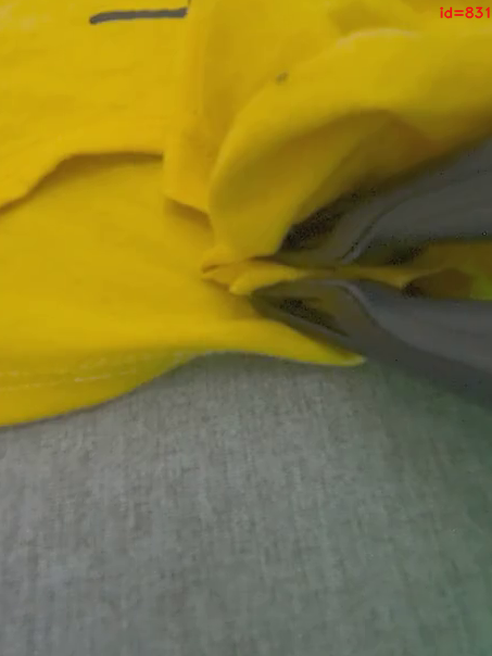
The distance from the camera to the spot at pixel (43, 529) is 79 mm.
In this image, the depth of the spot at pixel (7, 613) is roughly 75 mm.
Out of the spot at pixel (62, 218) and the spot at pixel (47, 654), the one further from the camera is the spot at pixel (62, 218).
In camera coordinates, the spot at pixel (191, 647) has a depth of 72 mm.
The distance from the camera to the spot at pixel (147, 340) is 87 mm.
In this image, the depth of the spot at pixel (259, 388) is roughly 87 mm.
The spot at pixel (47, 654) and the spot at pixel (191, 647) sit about 20 mm from each other.
